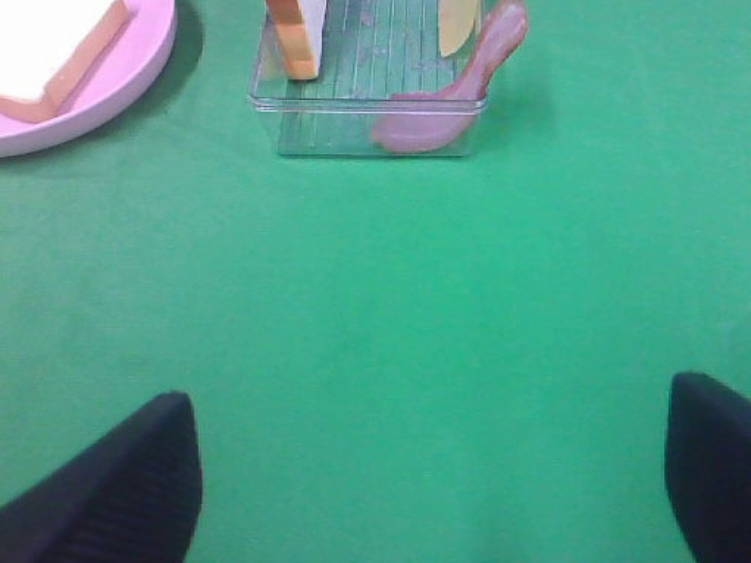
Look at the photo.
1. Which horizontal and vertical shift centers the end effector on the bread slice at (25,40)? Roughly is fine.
left by 23 cm, then up by 3 cm
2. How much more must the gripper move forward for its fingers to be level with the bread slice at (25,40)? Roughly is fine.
37 cm
